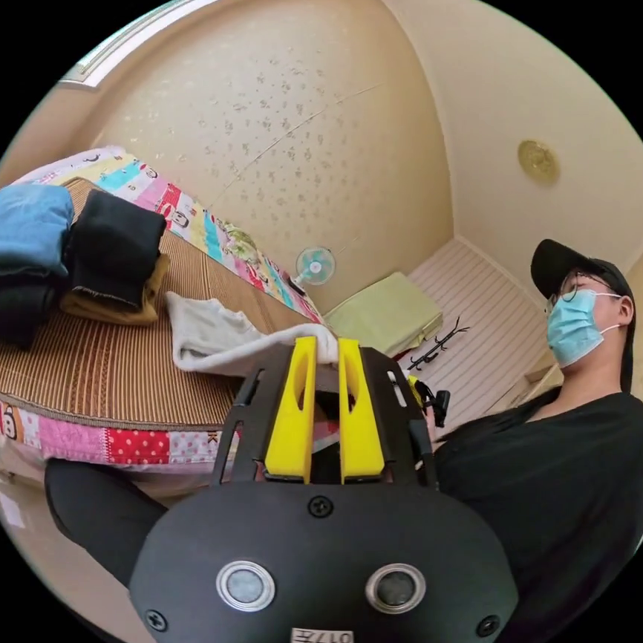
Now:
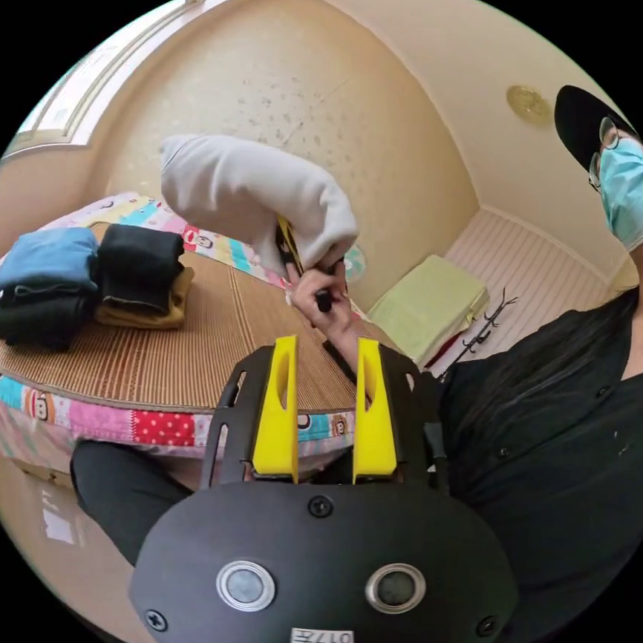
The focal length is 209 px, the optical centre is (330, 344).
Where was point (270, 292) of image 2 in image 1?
[239, 288]
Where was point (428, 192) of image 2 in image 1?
[409, 213]
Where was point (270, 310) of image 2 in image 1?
[238, 309]
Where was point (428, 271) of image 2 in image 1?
[390, 287]
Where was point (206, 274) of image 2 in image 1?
[179, 260]
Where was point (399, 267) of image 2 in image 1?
[363, 278]
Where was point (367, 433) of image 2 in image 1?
moved
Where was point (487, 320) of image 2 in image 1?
[437, 343]
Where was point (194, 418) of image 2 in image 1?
[169, 436]
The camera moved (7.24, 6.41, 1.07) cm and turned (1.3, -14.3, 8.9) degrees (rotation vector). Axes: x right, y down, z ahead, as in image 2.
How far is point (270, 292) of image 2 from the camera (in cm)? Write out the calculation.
Same point in image 1: (239, 288)
Lens distortion: too large to triangulate
Estimated depth ≈ 100.0 cm
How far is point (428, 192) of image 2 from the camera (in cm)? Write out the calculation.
Same point in image 1: (409, 213)
Lens distortion: too large to triangulate
Estimated depth ≈ 194.7 cm
